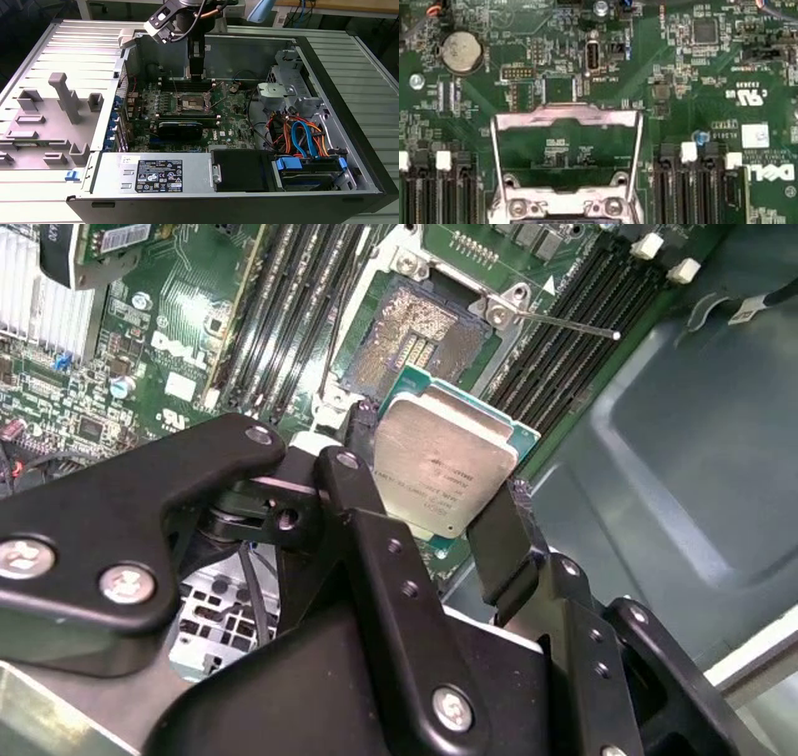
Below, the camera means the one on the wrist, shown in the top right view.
Quick check: width of the round coin battery at <459, 53>?
=> 2.2 cm.
Depth reading at the green motherboard at <544, 57>?
=> 26.2 cm.
